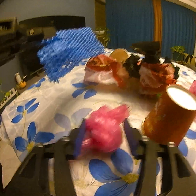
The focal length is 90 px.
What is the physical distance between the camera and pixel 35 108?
0.208 m

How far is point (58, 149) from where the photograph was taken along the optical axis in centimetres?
6.5

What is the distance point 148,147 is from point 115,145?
45 millimetres

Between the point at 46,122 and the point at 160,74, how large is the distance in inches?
9.90

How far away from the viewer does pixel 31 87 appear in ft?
1.021

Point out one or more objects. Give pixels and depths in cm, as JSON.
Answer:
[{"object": "pink bag", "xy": [104, 132], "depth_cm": 9.8}, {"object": "orange cup", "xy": [170, 119], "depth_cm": 7.7}]

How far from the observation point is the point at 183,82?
0.259 m

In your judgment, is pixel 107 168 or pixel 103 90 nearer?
pixel 107 168

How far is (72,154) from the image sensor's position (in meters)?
0.064

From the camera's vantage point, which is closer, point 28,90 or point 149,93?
point 149,93

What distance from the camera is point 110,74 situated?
248 mm

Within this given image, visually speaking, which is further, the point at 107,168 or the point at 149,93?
the point at 149,93

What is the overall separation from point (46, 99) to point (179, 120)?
28.6 cm

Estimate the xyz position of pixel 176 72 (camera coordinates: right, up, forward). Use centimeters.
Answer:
(28.3, 9.4, 24.3)

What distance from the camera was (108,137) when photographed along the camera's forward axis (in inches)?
3.74

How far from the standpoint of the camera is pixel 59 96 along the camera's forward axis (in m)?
0.240

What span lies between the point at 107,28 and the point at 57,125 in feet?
12.023

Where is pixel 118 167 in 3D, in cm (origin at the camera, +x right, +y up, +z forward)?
(2.6, -9.4, 9.9)
